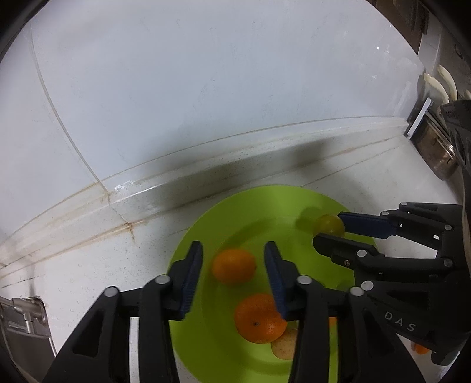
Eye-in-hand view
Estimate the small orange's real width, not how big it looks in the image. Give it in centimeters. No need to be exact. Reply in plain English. Best guess: 4 centimeters.
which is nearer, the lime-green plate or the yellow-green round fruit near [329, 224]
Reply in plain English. It looks like the yellow-green round fruit is nearer.
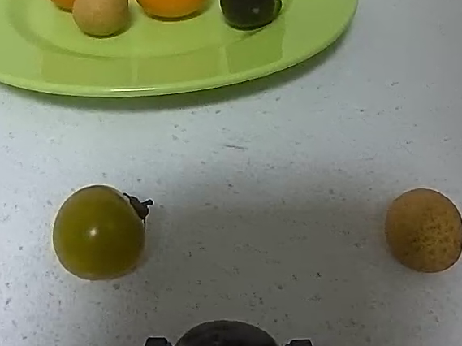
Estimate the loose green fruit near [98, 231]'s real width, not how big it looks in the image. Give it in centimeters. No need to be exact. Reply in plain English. Best guess: 3 centimeters.
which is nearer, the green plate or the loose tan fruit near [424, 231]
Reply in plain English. It looks like the loose tan fruit is nearer.
